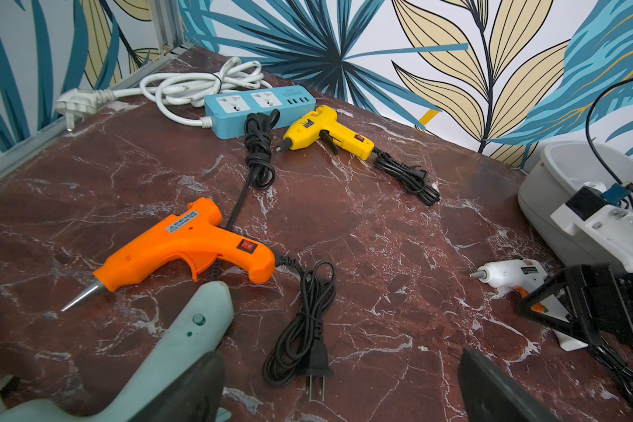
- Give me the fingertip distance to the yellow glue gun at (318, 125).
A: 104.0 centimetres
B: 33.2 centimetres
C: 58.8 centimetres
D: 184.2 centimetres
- B
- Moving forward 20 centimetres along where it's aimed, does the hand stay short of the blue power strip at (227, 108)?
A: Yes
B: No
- A
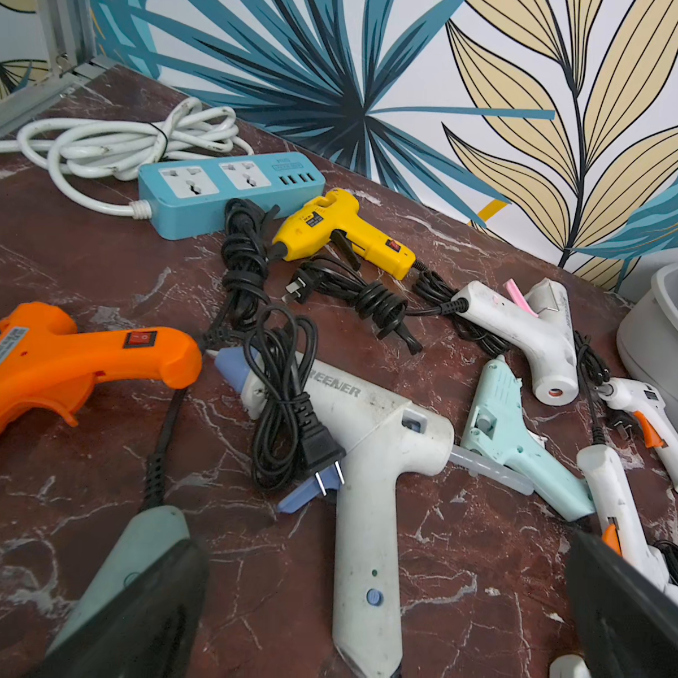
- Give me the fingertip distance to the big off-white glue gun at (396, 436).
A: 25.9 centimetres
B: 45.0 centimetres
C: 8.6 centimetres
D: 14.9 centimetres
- D
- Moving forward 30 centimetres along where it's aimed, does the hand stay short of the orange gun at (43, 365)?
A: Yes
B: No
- B
